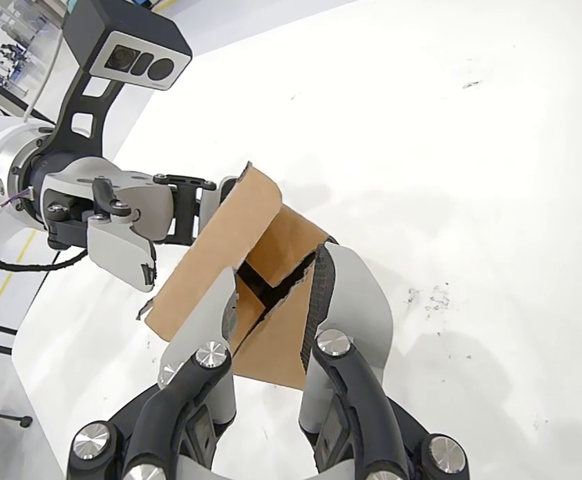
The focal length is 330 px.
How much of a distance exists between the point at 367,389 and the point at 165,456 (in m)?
0.04

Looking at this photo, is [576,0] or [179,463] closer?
[179,463]

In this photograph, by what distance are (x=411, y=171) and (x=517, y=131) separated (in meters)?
0.07

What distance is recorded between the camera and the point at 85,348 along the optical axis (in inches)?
14.87

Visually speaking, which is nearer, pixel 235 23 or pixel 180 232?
pixel 180 232

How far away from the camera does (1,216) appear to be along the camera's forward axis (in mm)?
217

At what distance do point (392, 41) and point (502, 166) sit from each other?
0.18 m

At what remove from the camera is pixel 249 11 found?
7.217 feet

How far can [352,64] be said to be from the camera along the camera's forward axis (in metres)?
0.33

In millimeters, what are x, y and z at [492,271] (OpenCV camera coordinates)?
(110, 17, 180)

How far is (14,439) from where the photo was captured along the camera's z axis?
1426mm

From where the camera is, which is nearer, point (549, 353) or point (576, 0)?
point (549, 353)

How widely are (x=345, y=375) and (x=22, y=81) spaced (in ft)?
16.51

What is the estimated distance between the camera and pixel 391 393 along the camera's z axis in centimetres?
17.9

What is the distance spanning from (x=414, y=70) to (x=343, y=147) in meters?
0.09

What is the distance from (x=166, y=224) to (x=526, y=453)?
0.24 metres

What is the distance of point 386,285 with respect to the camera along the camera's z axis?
0.21 metres

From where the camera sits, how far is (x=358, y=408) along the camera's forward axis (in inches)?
2.71

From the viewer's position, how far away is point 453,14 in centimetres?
28.4

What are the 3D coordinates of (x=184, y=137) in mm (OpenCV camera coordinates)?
(-156, -148, 472)

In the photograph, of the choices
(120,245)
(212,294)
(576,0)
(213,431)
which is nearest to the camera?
(213,431)

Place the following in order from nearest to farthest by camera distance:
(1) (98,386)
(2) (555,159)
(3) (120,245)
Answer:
(3) (120,245)
(2) (555,159)
(1) (98,386)

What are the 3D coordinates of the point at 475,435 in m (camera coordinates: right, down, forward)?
(0.088, 0.093, 0.149)
